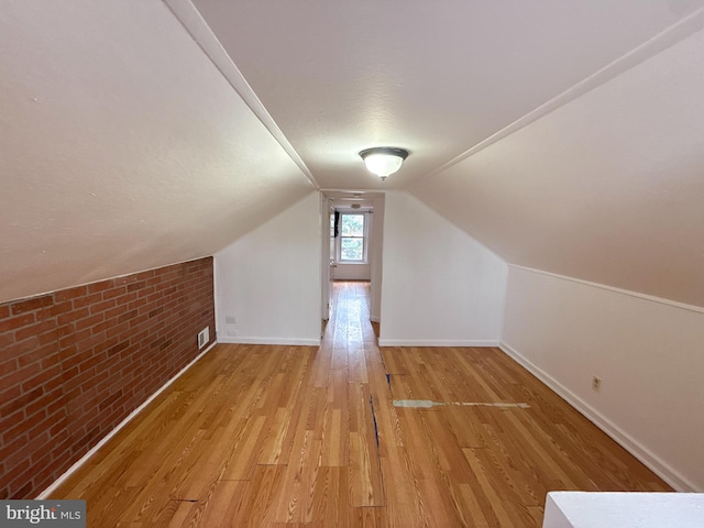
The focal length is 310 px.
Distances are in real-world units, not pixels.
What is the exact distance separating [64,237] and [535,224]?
8.82 ft

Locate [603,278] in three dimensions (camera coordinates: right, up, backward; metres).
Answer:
(1.87, -0.11, -2.31)

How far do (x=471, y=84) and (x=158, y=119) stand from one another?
1.02 m

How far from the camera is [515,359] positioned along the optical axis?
3625 mm

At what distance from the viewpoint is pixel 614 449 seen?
7.13ft

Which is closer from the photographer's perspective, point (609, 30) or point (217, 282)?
point (609, 30)

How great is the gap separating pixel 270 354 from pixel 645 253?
3.43m

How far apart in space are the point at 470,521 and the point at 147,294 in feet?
8.96

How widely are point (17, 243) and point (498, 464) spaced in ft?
8.90

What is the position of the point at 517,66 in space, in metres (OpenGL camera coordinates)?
(0.50, 0.59, -0.93)

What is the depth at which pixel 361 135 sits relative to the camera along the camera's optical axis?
1.61m

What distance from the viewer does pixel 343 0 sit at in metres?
0.69

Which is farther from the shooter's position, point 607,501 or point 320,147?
point 320,147

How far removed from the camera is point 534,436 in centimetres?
230

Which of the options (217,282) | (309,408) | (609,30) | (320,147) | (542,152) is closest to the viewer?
(609,30)

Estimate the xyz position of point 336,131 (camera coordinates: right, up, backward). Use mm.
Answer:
(-80, 662, -1552)

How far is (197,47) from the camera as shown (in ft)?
2.71

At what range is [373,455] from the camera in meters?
2.07

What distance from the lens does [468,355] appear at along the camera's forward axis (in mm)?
3740

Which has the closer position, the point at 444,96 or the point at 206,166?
the point at 444,96

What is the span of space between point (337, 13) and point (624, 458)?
9.79 ft

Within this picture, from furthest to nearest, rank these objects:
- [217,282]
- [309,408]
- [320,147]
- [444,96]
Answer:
[217,282] > [309,408] > [320,147] > [444,96]

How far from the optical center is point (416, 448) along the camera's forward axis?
7.06 ft
